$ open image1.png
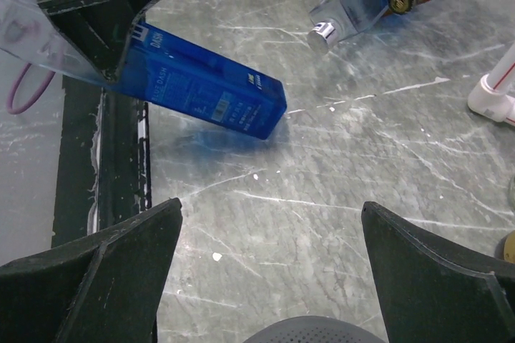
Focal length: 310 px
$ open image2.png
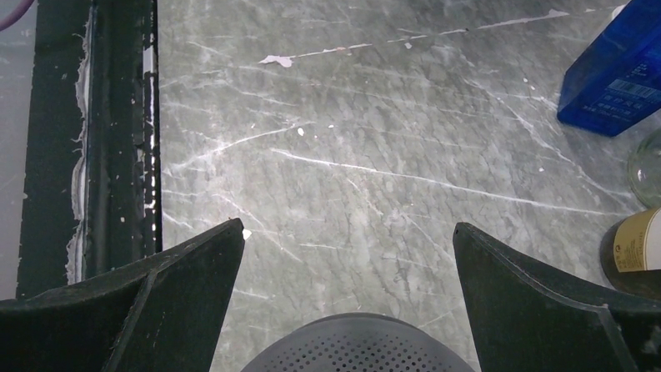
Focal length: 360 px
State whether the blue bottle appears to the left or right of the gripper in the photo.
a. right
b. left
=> a
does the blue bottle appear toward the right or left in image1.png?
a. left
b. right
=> a
